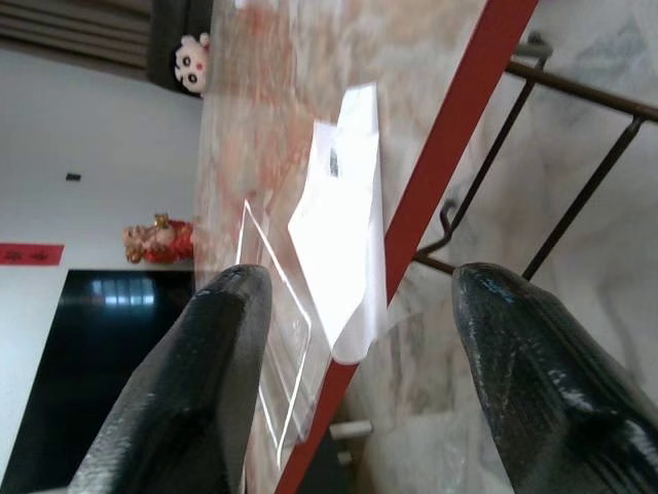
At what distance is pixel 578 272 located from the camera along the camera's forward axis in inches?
33.89

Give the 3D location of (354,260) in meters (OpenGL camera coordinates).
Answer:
(0.010, -0.006, -0.184)

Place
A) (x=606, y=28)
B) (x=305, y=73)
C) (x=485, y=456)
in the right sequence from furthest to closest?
(x=485, y=456), (x=606, y=28), (x=305, y=73)

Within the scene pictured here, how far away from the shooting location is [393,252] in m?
0.174

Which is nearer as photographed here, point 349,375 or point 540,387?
point 540,387

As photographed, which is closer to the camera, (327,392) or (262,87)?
(327,392)

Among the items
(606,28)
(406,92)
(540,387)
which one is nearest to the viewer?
(540,387)

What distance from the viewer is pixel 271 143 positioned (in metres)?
0.345

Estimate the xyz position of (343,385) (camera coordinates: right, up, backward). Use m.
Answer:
(0.007, -0.072, -0.219)

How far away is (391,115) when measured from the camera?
0.558 feet

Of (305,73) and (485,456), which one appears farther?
(485,456)

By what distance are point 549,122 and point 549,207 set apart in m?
0.188

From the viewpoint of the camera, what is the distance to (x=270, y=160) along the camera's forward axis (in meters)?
0.346

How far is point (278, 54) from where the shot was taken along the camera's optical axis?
336 millimetres

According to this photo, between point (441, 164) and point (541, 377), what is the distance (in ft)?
0.352

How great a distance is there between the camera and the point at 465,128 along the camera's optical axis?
14.9 centimetres

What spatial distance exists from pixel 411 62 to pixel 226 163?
45.7cm

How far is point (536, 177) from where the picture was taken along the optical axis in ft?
3.140

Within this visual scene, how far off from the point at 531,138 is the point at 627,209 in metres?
0.276

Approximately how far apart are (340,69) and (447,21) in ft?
0.281

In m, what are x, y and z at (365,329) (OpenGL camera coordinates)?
(0.015, -0.036, -0.181)

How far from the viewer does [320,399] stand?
0.223 metres

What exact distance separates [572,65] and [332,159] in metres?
0.900
